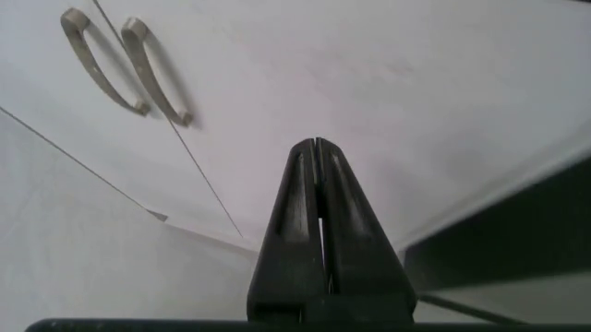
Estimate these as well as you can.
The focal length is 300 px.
Q: Range to point column 140, row 314? Report lengths in millimetres. Reply in plain English.
A: Estimated at 790 mm.
